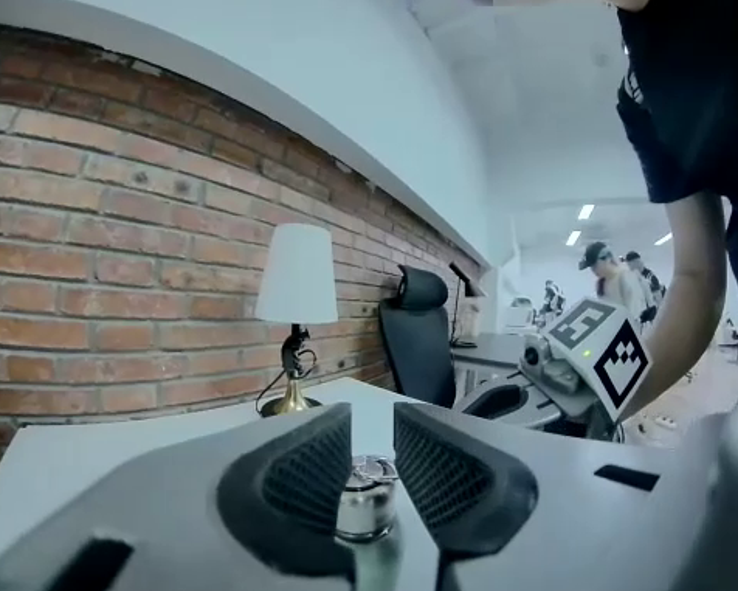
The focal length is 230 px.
What depth would a depth sensor at the camera report for point (272,185) (inches)? Tell me briefly.
The depth is 21.7 inches.
What depth would a depth sensor at the camera report for point (228,311) (inches)? Tell me briefly.
The depth is 19.0 inches.
What depth would a depth sensor at the camera report for point (296,207) (inches)? Tell me briefly.
The depth is 24.4 inches.
What depth would a depth sensor at the camera report for point (464,110) (inches)? Tell me briefly.
The depth is 63.2 inches.
What depth would a depth sensor at the camera report for point (434,217) (inches)? Tell me briefly.
The depth is 44.1 inches.
What depth would a depth sensor at the camera report for point (388,230) (inches)? Tell me briefly.
The depth is 38.8 inches.
Checking: how far is point (186,149) from my camera right now (inches)? Tell me briefly.
14.7 inches from the camera.
